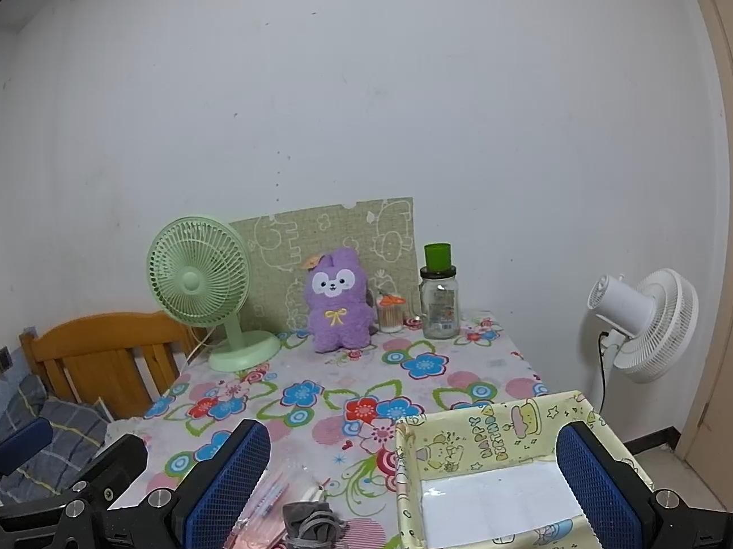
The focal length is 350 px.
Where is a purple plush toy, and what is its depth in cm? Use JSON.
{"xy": [340, 318], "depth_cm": 68.2}
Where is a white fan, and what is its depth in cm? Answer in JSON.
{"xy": [652, 318], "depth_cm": 66.6}
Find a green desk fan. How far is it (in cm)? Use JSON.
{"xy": [199, 267], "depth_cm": 52.3}
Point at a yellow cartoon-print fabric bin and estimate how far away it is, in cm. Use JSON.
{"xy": [485, 433], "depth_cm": 33.4}
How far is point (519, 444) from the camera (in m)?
0.34
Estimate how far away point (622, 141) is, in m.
0.70
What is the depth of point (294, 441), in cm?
44.5
